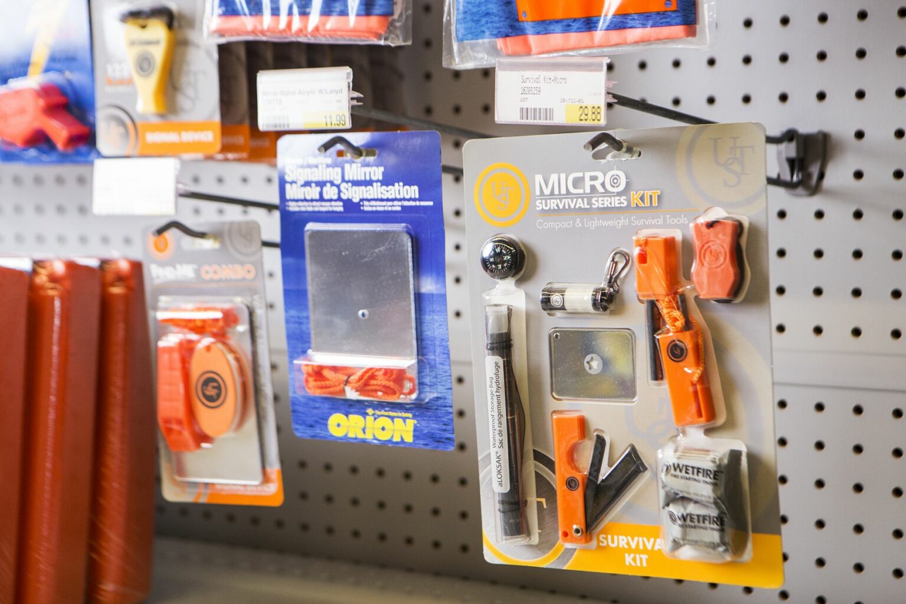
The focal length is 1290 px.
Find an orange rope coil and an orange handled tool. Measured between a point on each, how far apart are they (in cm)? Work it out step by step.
Orange rope coil: at (359, 381), depth: about 84.4 cm
Orange handled tool: at (672, 331), depth: about 72.9 cm
Gap in the image plane: about 18.8 cm
Depth gap = 84.4 - 72.9 = 11.5 cm
Total distance = sqrt(gap in the image plane^2 + depth gap^2) = sqrt(18.8^2 + 11.5^2) = 22.0 cm
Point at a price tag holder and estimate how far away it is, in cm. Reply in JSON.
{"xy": [552, 91], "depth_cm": 71.7}
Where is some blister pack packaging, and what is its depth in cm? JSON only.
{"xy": [623, 352], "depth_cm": 75.9}
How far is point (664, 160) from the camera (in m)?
0.735
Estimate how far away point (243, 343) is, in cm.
89.9
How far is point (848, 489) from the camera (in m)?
0.840
